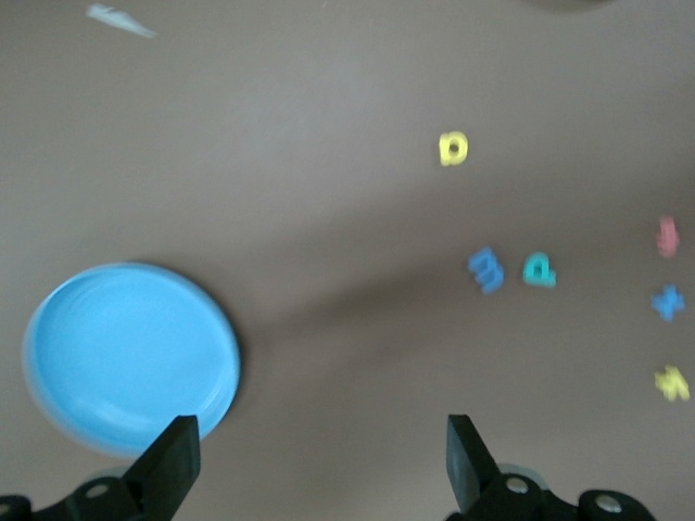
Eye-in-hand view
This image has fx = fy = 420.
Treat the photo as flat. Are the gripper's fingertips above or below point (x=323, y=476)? Above.
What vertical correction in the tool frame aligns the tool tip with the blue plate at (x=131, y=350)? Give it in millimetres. down 47
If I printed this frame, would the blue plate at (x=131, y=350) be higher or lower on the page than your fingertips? Higher.
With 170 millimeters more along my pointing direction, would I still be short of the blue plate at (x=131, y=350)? Yep.
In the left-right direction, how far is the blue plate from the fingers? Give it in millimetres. left 213
